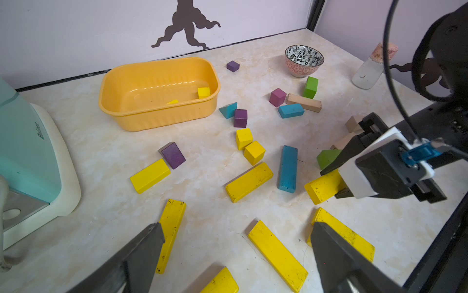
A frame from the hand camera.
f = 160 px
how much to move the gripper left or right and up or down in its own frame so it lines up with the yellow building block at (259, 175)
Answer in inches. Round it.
right by 2 inches and down by 4 inches
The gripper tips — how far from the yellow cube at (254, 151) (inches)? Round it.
about 9 inches
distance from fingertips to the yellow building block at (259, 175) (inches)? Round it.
about 9 inches
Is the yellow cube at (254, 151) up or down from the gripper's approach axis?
down
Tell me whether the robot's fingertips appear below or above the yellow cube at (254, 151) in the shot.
below
